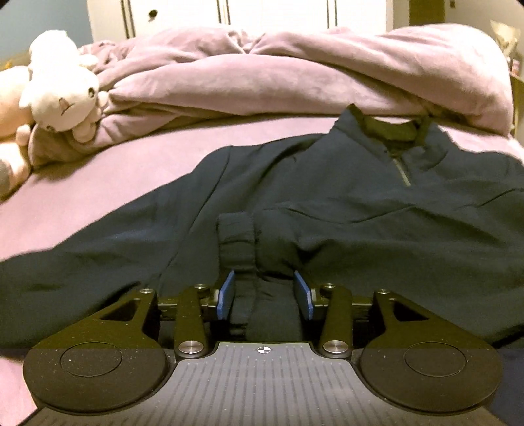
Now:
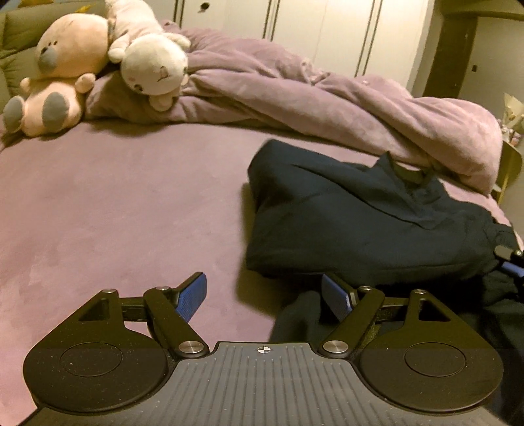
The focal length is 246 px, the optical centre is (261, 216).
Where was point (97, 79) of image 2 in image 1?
[31, 128]
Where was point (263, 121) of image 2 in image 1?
[192, 115]
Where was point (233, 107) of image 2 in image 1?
[152, 111]
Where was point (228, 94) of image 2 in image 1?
[142, 98]
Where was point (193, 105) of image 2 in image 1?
[114, 124]
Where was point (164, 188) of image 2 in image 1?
[62, 240]
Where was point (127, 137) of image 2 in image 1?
[56, 182]
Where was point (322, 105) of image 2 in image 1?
[253, 72]
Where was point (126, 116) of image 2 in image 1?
[59, 158]
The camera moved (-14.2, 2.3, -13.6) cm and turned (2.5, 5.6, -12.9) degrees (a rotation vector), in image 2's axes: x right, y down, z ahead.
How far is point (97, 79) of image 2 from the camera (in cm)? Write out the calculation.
Same point in image 1: (31, 128)
Lens distortion: too large to triangulate
Depth ≈ 52.6 cm
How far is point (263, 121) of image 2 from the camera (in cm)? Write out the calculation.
Same point in image 1: (192, 115)
Lens distortion: too large to triangulate
Depth ≈ 56.7 cm
